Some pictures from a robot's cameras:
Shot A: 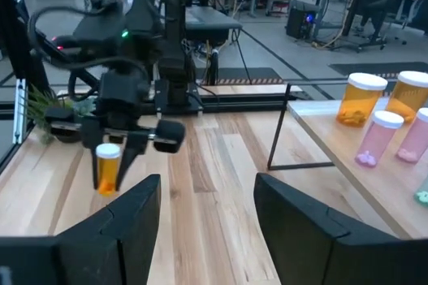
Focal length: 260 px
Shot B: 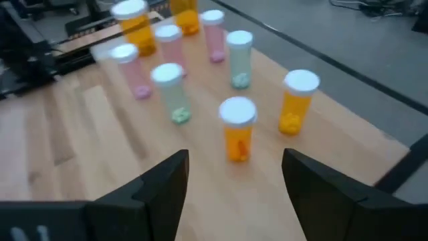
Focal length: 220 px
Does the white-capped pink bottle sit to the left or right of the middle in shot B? left
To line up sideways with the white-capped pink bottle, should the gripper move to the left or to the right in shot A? right
